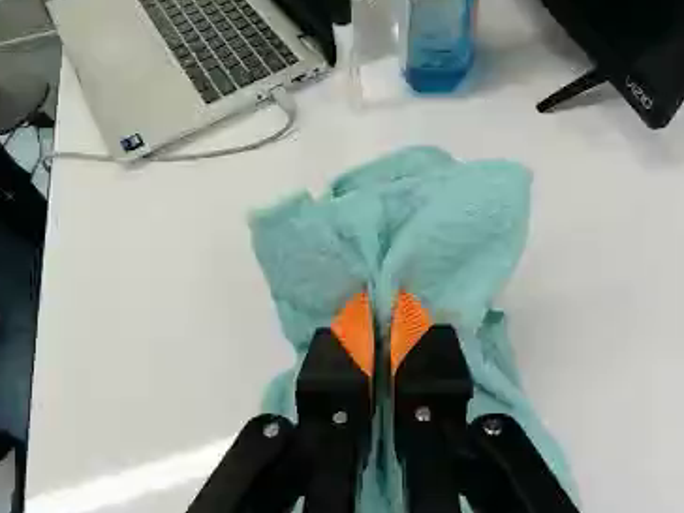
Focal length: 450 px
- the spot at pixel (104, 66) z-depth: 48.0 cm.
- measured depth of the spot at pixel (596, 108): 38.9 cm.
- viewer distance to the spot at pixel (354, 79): 39.1 cm.
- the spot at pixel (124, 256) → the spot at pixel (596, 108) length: 42.9 cm.
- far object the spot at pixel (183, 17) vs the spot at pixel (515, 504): The spot at pixel (183, 17).
